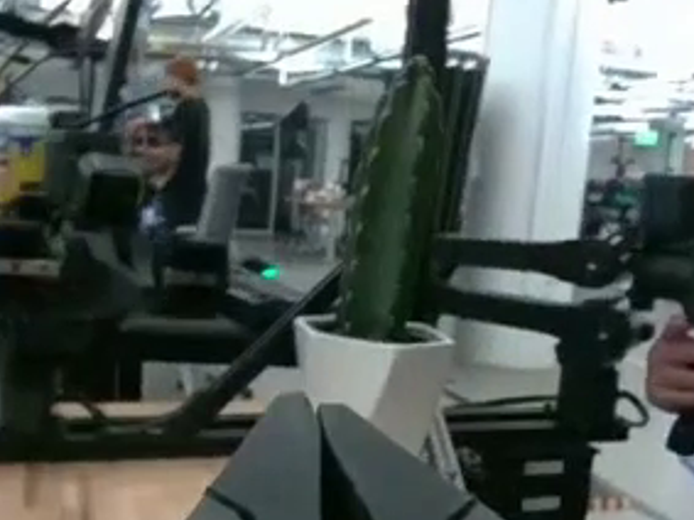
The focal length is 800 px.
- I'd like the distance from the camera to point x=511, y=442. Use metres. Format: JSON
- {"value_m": 0.638}
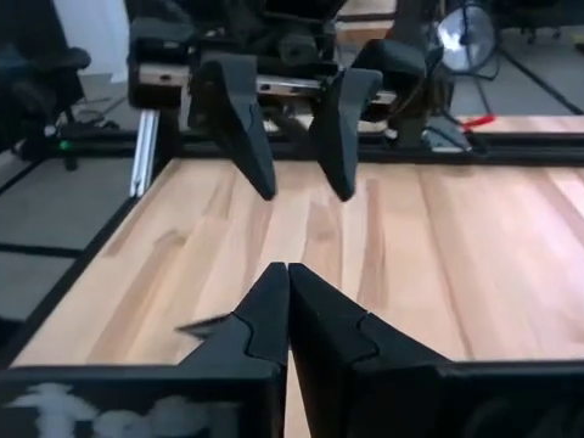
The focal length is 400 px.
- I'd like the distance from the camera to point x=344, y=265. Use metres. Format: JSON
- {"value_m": 0.412}
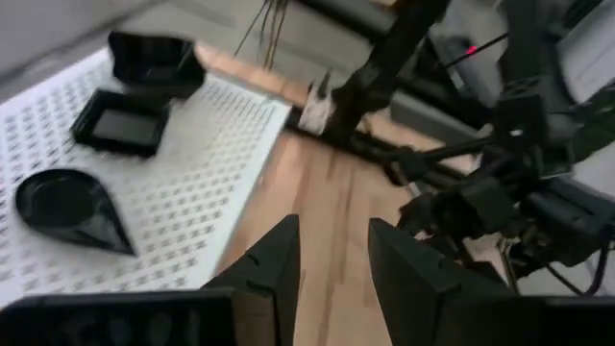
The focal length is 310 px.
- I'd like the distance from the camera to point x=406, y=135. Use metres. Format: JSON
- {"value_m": 0.745}
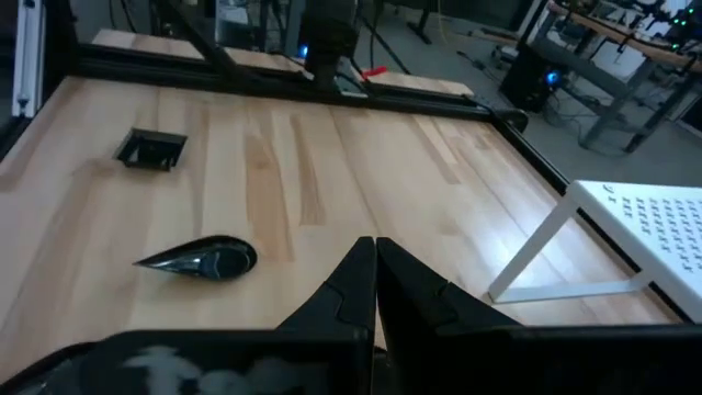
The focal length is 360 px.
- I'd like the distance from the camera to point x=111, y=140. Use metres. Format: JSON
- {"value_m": 0.408}
